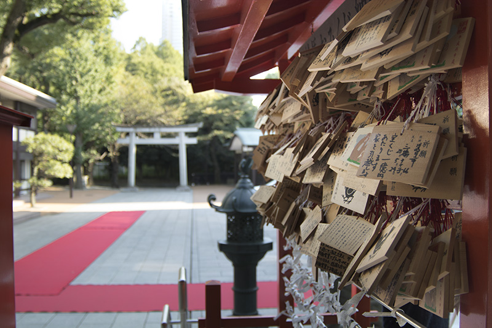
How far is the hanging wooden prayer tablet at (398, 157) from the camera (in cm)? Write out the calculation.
Edges: (362, 155), (434, 155)
Physical span ≈ 13.5 cm
Span in the image = 434 - 362 = 72 px
Focal length ≈ 370 px
Distance = focal length * physical span / span in the image = 370 * 13.5 / 72 = 69.4 cm
